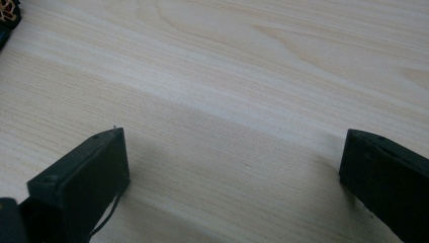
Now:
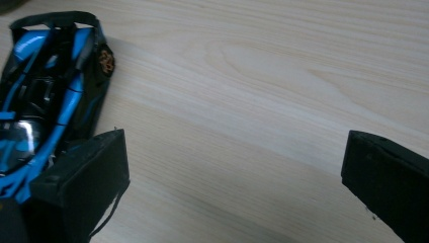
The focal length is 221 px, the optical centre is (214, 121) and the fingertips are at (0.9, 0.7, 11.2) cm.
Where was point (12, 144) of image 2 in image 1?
out of view
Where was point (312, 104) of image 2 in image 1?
[254, 61]
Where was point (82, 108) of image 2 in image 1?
out of view
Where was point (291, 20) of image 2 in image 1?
out of view
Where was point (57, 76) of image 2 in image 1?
out of view
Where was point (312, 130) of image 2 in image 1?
[252, 87]
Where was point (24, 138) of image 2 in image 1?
out of view
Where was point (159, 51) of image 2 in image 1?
[79, 3]
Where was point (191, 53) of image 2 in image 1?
[120, 6]
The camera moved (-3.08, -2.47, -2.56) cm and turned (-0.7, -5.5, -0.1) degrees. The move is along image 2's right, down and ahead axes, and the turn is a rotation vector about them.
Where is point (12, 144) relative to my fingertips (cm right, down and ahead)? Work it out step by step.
Same point in image 1: out of view, so can't triangulate
Estimated depth ≈ 12.4 cm
Right of the camera = (x − centre x) × depth ÷ focal length = (12 − 214) × 12.4 ÷ 221 = -11.3 cm
Down from the camera = (y − centre y) × depth ÷ focal length = (144 − 121) × 12.4 ÷ 221 = 1.3 cm
From the fingertips = (right, down, depth) − fingertips = (-11.3, 1.3, 12.4) − (0.9, 0.7, 11.2) = (-12.2, 0.6, 1.2) cm
Is that point where the fingertips would close? no
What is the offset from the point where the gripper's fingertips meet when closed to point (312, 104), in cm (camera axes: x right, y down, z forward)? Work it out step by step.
Same point in image 1: (254, 61)
Lens distortion: small
Corrected for the turn = (254, 61) rotated by (0.7, 5.5, 0.1) degrees = (277, 57)
Parallax in y = 57 − 104 = -47 px
Pixels from centre = 57 − 121 = -64 px
Depth = (focal length × move down − pixels from centre × move ahead) ÷ parallax = (221 × (-2.47) − (-64) × (-2.56)) ÷ (-47) = (-545.87 − 163.84) ÷ (-47) = -709.71 ÷ (-47) = 15.1 cm
Right of the camera = (x − centre x) × depth ÷ focal length = (312 − 214) × 15.1 ÷ 221 = 6.7 cm
Down from the camera = (y − centre y) × depth ÷ focal length = (104 − 121) × 15.1 ÷ 221 = -1.2 cm
From the fingertips = (right, down, depth) − fingertips = (6.7, -1.2, 15.1) − (0.9, 0.7, 11.2) = (5.8, -1.9, 3.9) cm
Is that point where the fingertips would close? no
